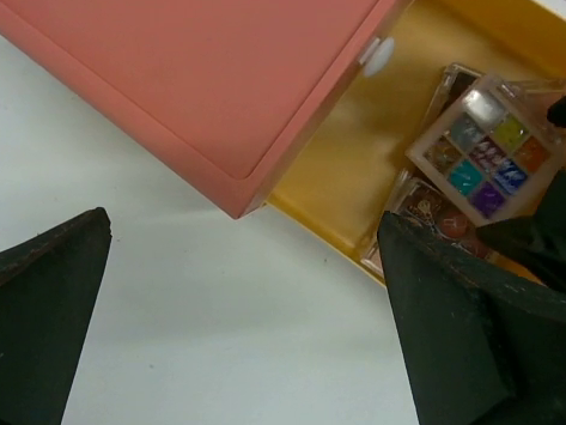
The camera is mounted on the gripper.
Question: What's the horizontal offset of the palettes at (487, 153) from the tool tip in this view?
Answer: right: 14.3 centimeters

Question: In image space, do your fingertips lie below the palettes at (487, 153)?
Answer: yes

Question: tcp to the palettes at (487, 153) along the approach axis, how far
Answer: 10.3 centimeters

